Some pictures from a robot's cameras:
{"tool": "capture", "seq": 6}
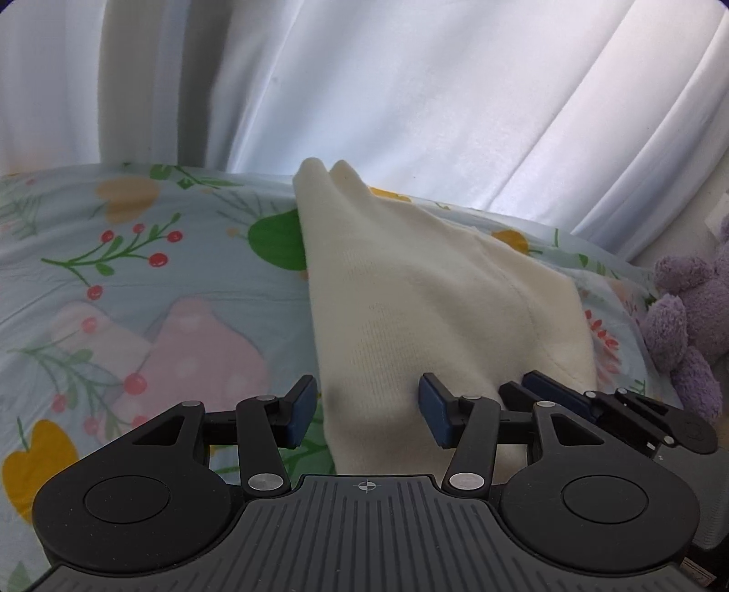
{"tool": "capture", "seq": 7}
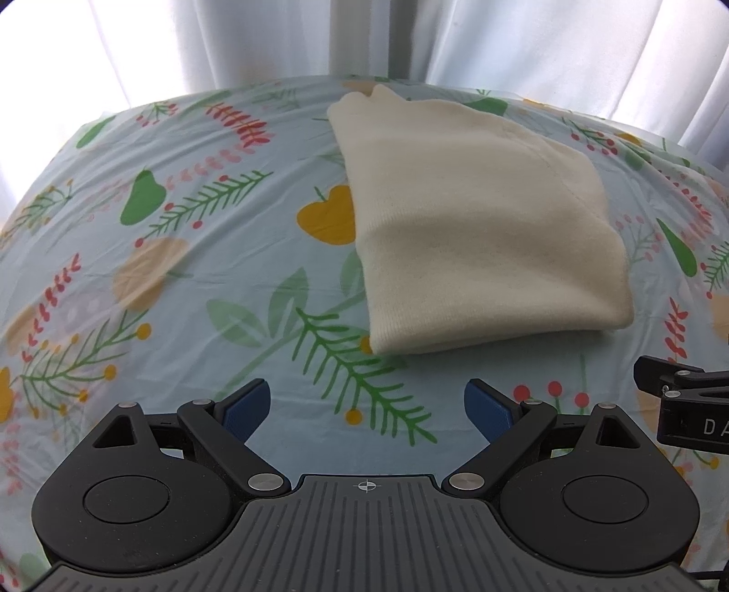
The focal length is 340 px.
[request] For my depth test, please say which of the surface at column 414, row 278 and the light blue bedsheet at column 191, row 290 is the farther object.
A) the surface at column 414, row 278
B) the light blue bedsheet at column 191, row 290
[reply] B
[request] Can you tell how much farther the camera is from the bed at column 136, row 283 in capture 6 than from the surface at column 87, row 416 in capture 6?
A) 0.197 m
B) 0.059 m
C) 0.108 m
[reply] B
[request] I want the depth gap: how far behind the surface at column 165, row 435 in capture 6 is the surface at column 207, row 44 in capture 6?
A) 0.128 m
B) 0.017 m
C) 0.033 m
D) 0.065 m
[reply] A
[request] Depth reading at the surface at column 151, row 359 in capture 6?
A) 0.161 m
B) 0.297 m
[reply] A
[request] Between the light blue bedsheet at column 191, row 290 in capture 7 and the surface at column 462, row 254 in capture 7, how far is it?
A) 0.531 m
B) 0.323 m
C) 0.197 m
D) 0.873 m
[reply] C
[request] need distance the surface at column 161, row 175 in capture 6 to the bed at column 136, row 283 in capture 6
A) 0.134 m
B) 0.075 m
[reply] A
